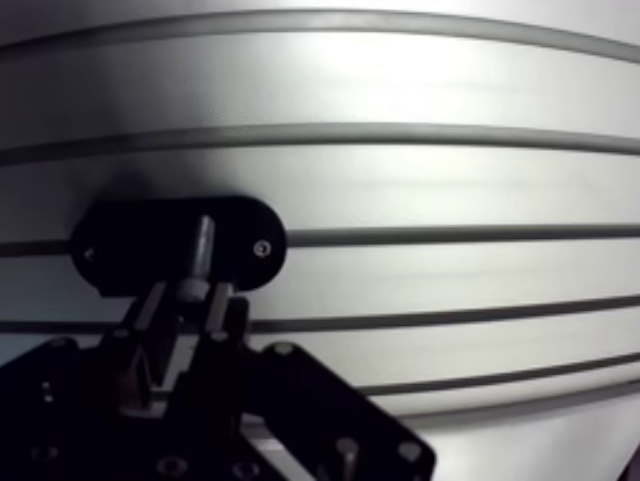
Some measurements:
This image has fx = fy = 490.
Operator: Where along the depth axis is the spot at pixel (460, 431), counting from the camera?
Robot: 0.29 metres
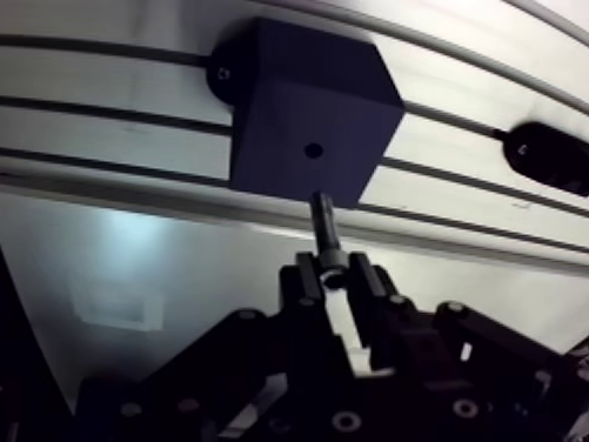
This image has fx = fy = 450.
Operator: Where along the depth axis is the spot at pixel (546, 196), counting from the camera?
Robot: 0.37 metres
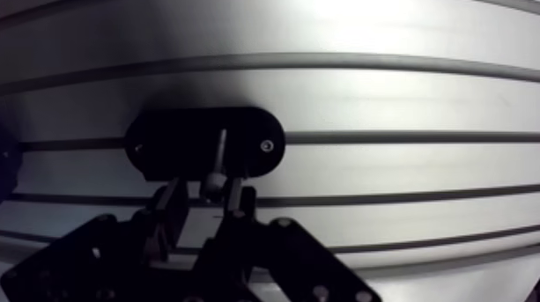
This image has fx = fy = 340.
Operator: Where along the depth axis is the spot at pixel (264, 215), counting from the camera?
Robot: 0.24 metres
